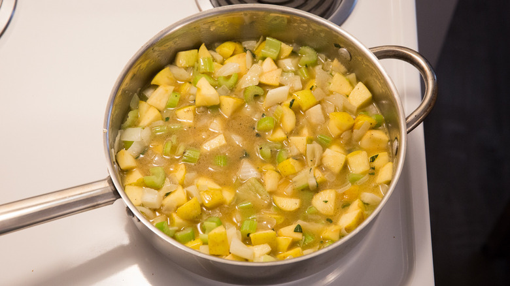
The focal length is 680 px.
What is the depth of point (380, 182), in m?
0.64
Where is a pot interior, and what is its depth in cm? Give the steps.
Location: (254, 31)
Edge pixels: (131, 62), (390, 80)
Size in pixels = √((390 - 131)² + (80 - 62)²) = 260 px
True size ≈ 25.5 cm
Depth = focal length × true size / size in pixels = 680 × 25.5 / 260 = 66.7 cm
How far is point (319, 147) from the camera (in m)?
0.65
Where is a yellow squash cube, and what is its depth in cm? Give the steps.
Location: (218, 241)
Edge pixels: (217, 227), (220, 254)
Size in pixels = √((220 - 217)² + (254 - 227)²) = 27 px
True size ≈ 2.4 cm
Depth = focal length × true size / size in pixels = 680 × 2.4 / 27 = 60.4 cm
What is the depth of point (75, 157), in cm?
65.7
